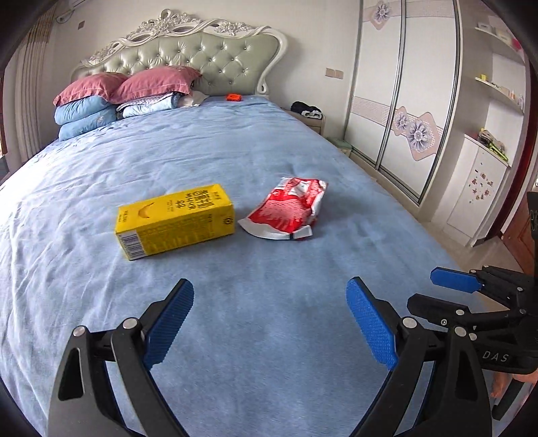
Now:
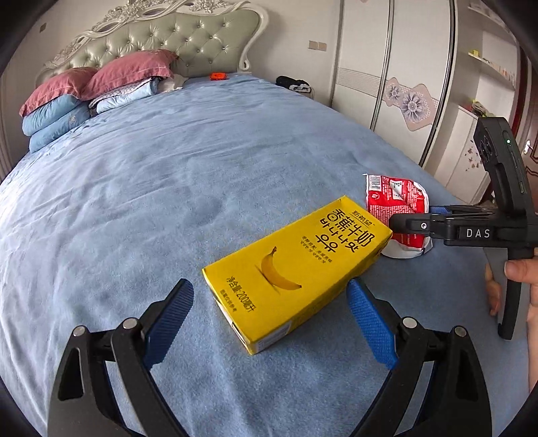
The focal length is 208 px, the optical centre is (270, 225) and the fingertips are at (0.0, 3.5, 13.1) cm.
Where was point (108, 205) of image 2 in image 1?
[105, 186]
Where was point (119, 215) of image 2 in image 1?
[109, 192]
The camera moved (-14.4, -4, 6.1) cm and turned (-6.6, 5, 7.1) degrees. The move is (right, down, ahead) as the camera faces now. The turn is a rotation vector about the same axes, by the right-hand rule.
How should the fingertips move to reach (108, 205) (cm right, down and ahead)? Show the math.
Same point in image 1: (105, 186)
Lens distortion: too large to triangulate
Estimated depth ≈ 20.3 cm
Right of the camera ≈ -20.5 cm
Down from the camera ≈ -2.4 cm
From the fingertips = (right, down, depth) - fingertips = (-20.5, -2.4, 20.3) - (0.0, 3.5, 13.1) = (-20.5, -5.9, 7.2) cm
Between the fingers? no
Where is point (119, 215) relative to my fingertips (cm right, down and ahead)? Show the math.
Same point in image 1: (109, 192)
Lens distortion: too large to triangulate
Estimated depth ≈ 19.1 cm
Right of the camera ≈ -17.2 cm
Down from the camera ≈ -1.1 cm
From the fingertips = (right, down, depth) - fingertips = (-17.2, -1.1, 19.1) - (0.0, 3.5, 13.1) = (-17.2, -4.6, 6.0) cm
Between the fingers? no
